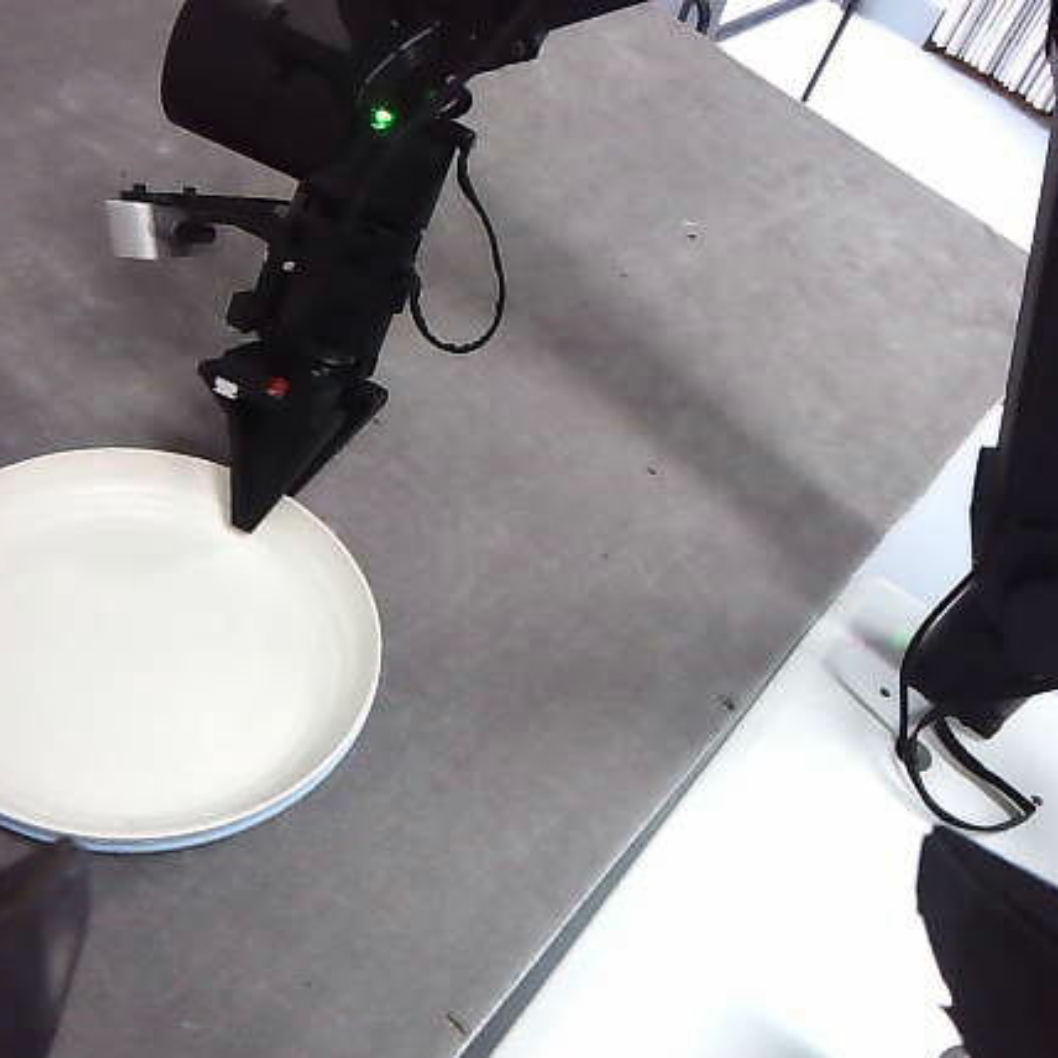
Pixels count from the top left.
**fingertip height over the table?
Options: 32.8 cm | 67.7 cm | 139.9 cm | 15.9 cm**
32.8 cm

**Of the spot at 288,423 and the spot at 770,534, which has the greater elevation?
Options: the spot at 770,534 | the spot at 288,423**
the spot at 288,423

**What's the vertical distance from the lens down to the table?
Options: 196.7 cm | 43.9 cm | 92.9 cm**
43.9 cm

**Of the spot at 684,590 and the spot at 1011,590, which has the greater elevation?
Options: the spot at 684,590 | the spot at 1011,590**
the spot at 1011,590

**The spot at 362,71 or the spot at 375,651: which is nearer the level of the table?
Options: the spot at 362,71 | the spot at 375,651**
the spot at 375,651

